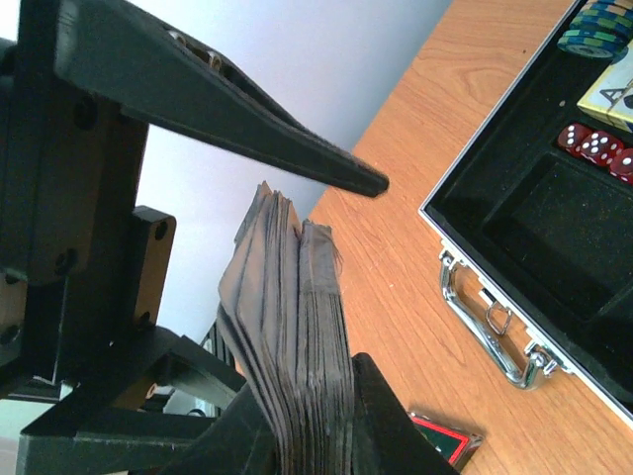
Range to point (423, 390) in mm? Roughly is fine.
301 millimeters.
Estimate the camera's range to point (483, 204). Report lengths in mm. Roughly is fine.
291 millimeters.
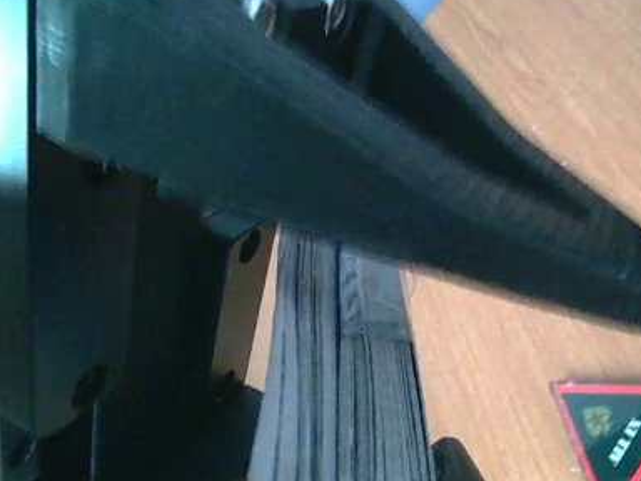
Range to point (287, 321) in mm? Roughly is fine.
85 millimeters.
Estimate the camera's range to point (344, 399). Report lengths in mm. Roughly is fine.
76 millimeters.
